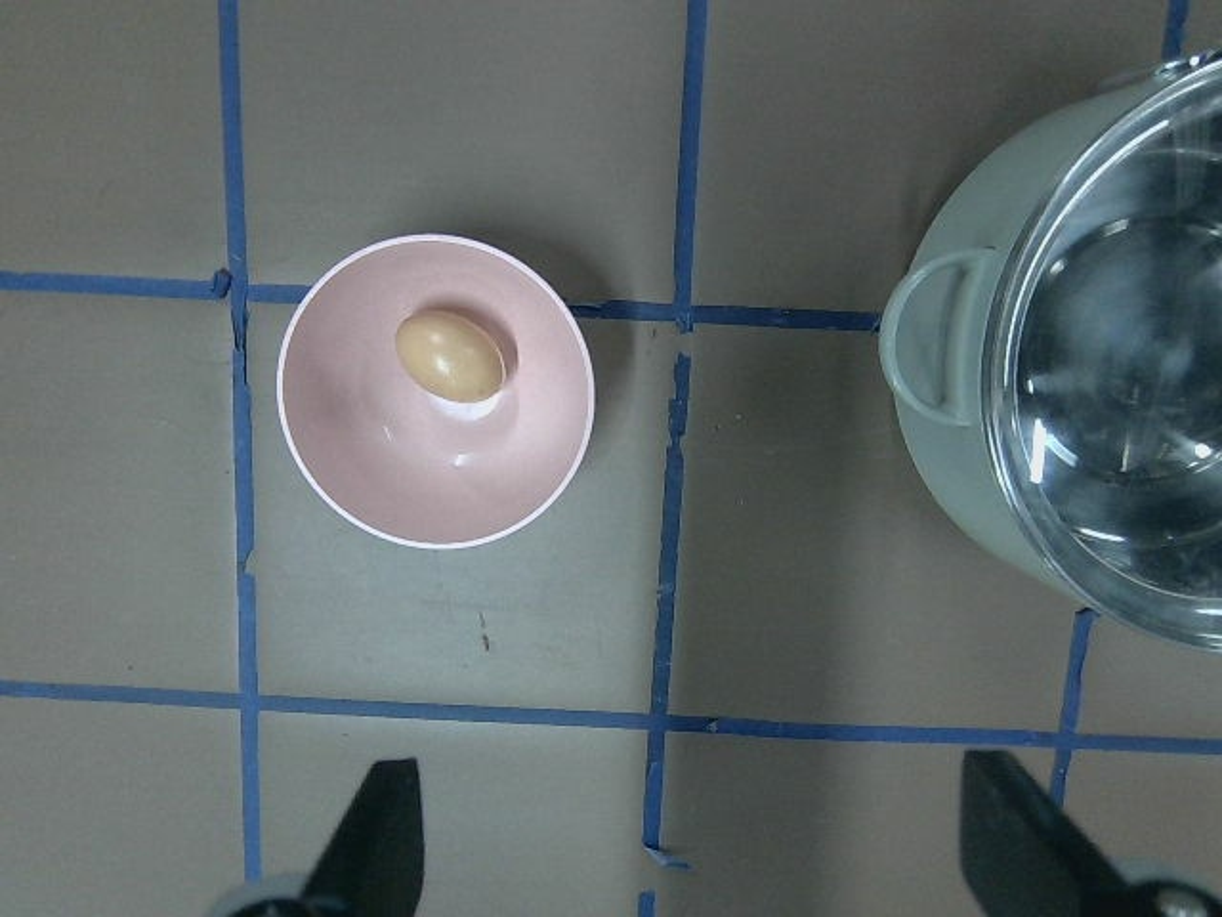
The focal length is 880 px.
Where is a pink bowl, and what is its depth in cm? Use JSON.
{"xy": [422, 469], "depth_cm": 47.7}
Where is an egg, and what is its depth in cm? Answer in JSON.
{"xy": [451, 358], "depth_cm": 44.4}
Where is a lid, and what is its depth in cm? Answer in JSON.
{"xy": [1104, 373], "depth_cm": 43.2}
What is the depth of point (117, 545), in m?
0.50
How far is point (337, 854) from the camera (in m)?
0.12
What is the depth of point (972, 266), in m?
0.38
